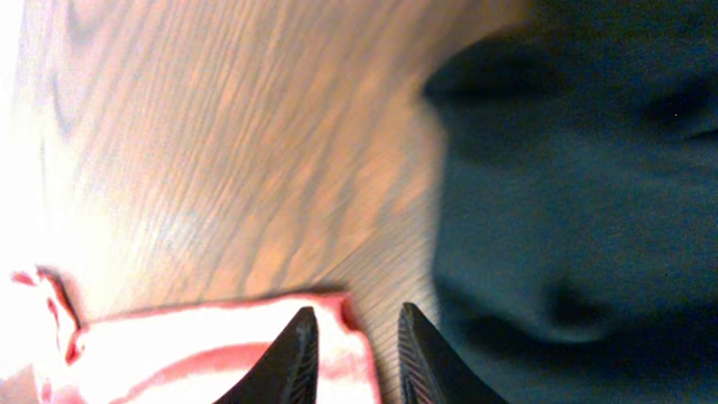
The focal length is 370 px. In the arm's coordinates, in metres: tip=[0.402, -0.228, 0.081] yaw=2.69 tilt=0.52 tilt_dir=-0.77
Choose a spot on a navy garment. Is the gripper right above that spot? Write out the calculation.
Navy garment: pixel (574, 271)
Spot straight below the gripper: (447, 229)
Error right in the picture ≈ 0.053 m
Error up in the picture ≈ -0.009 m
Picture right, in the arm's axes = (cos(yaw), sin(yaw)) = (cos(2.69), sin(2.69)) = (-0.900, 0.436)
Picture up, in the arm's axes = (-sin(yaw), cos(yaw)) = (-0.436, -0.900)
Move = error right × picture right + error up × picture up = 0.053 × (-0.900, 0.436) + (-0.009) × (-0.436, -0.900) = (-0.044, 0.031) m
New position = tip + move = (0.402, -0.228) + (-0.044, 0.031) = (0.358, -0.197) m
Distance to move = √((-0.044)² + 0.031²) = 0.054 m
Lined up (within 0.02 m)? 0.054 ≥ 0.02, so no
